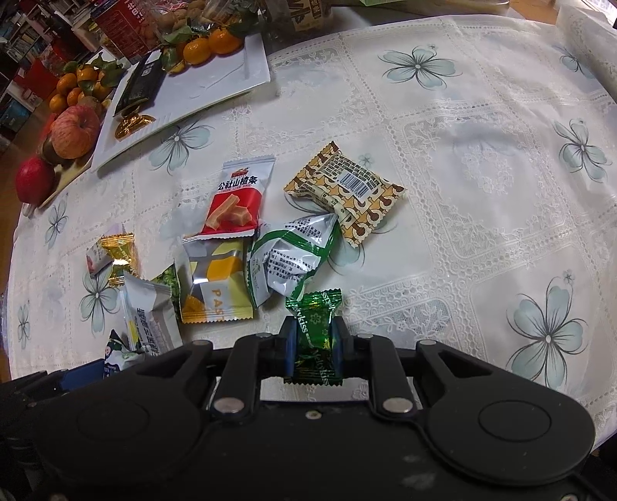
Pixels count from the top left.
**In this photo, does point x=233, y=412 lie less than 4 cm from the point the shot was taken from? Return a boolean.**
False

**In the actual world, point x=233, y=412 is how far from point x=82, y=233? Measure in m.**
0.340 m.

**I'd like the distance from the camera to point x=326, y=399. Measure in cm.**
16.5 cm.

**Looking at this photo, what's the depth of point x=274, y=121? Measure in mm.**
238 mm.

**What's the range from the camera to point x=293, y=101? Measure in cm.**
24.0 cm.

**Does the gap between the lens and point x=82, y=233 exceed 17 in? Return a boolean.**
False

